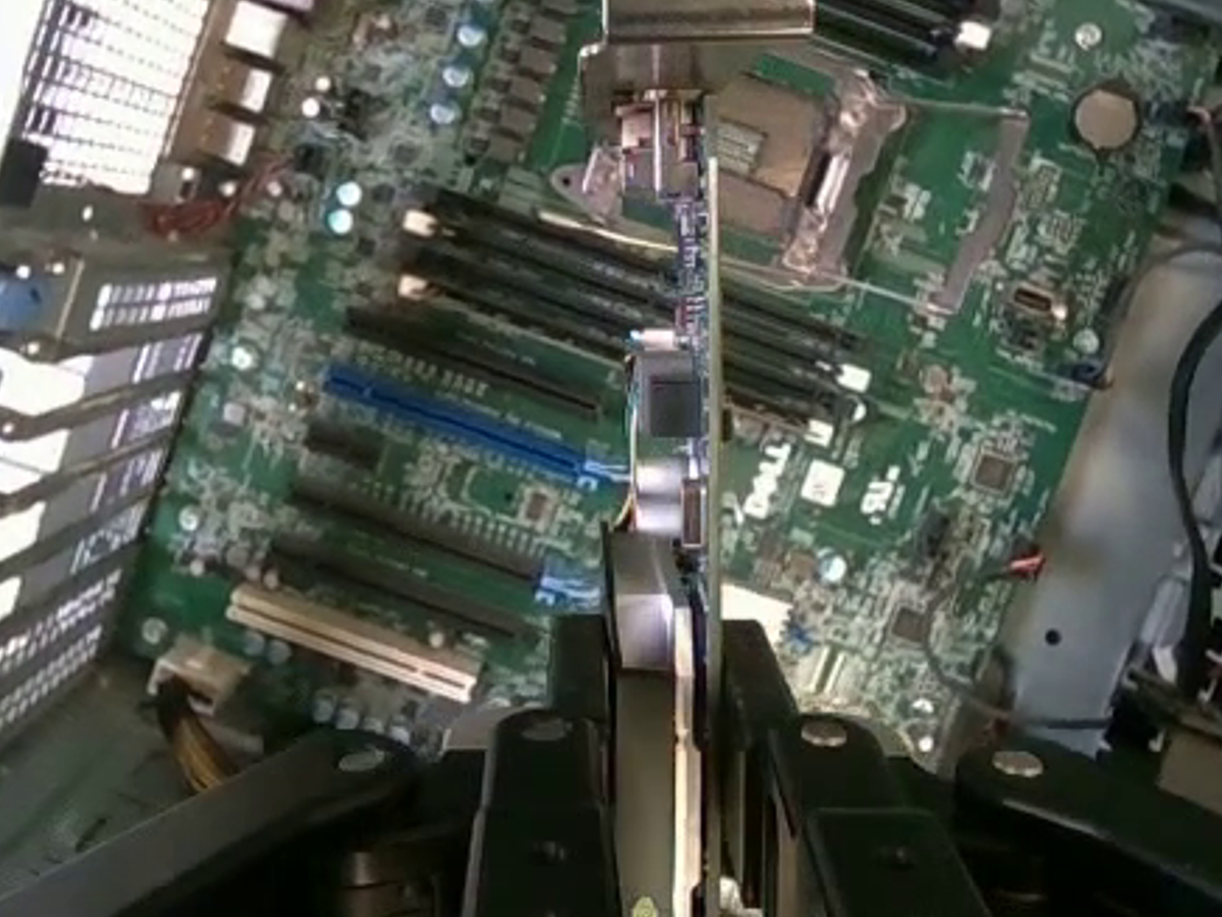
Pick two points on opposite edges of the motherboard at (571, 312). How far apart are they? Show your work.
Real size ≈ 28.8 cm
Endpoints: (241, 197), (1058, 484)
Size in the image = sqrt((1058 - 241)^2 + (484 - 197)^2) = 866 px
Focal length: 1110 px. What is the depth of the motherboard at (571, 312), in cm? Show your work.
Depth = focal length * real size / size in the image = 1110 * 28.8 / 866 = 36.9 cm
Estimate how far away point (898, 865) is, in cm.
8.2
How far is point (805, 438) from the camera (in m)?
0.366
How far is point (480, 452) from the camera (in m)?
0.372
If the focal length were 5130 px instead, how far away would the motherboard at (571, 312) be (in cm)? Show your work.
Depth = focal length * real size / size in the image = 5130 * 28.8 / 866 = 170.6 cm
